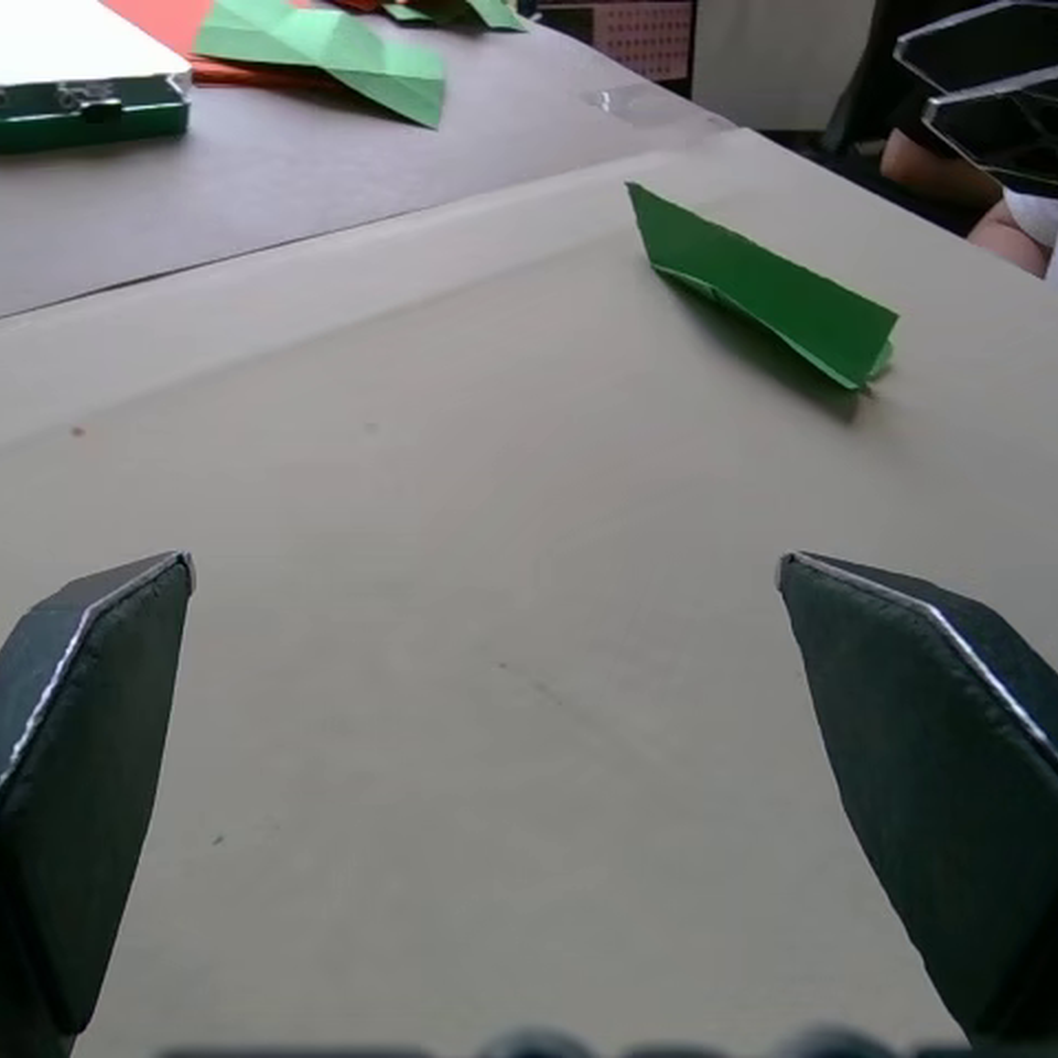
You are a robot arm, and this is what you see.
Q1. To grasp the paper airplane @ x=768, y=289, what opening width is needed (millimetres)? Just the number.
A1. 30

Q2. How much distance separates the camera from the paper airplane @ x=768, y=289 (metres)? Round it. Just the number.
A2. 0.37

